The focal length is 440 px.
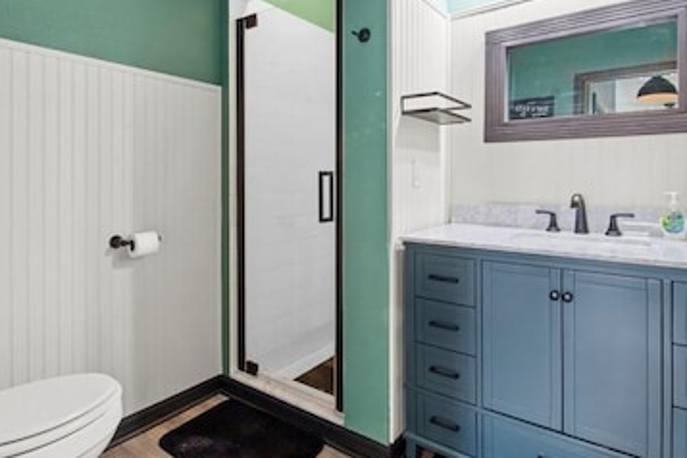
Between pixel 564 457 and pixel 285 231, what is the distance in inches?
67.9

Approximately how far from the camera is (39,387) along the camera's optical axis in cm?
150

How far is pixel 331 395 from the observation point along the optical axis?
2.44m

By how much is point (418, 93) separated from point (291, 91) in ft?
3.24

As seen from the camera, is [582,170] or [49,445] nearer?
[49,445]

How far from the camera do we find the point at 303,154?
9.21 ft

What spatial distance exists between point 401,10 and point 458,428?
172 cm

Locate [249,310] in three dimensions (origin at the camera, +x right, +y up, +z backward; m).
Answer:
(-0.54, -0.44, -2.52)

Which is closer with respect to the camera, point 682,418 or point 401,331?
point 682,418

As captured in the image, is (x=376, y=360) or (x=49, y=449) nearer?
(x=49, y=449)

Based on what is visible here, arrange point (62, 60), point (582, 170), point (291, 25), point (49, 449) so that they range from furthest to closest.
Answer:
point (291, 25) → point (582, 170) → point (62, 60) → point (49, 449)

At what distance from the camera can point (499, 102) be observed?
2202mm

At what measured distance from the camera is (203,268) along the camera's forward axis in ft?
7.78

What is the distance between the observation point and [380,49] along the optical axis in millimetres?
1796

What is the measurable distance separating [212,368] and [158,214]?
36.7 inches

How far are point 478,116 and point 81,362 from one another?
2165mm

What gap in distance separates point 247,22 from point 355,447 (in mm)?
2157

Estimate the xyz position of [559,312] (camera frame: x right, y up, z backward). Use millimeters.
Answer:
(726, -268, -1607)

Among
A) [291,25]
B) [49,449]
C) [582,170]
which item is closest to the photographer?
[49,449]

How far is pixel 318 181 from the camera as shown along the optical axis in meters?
2.93

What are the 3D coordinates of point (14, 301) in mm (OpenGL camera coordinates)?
(-1244, -259, -1627)

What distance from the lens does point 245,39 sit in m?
2.29

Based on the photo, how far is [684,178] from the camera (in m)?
1.85
